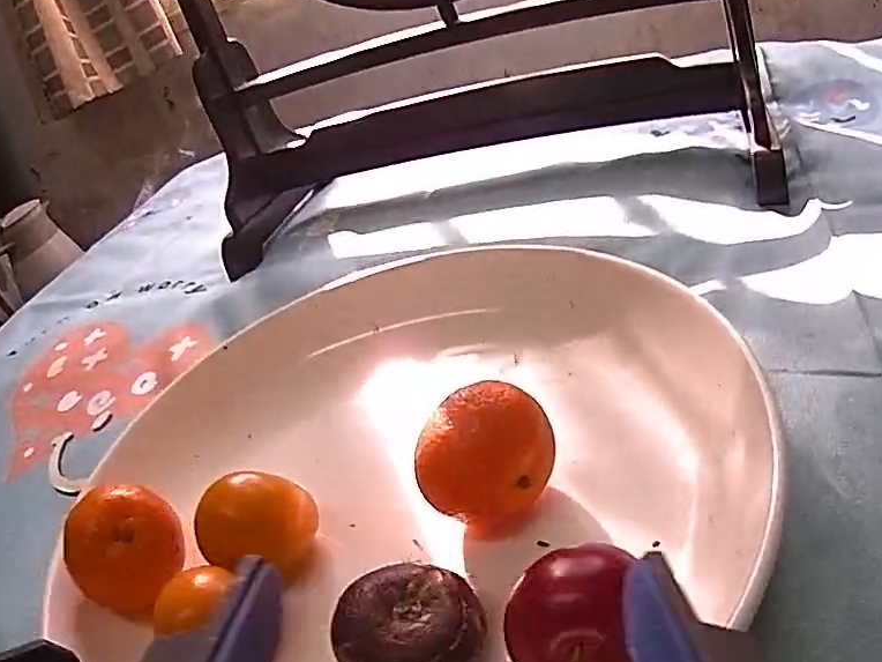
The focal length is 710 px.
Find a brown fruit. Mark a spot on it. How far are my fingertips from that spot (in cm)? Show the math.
Where the fingertips would meet: at (465, 584), depth ~ 12.9 cm
Brown fruit: at (408, 633), depth ~ 17.5 cm
Forward = object depth - fingertip depth = 17.5 - 12.9 = 4.6 cm
Right of the fingertips ~ -1.4 cm
Down from the fingertips ~ 2.7 cm
Total distance = sqrt(forward**2 + right**2 + down**2) = sqrt(4.6**2 + (-1.4)**2 + 2.7**2) = 5.5 cm
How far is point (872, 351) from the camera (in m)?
0.225
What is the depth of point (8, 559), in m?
0.292
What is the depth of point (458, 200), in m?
0.425
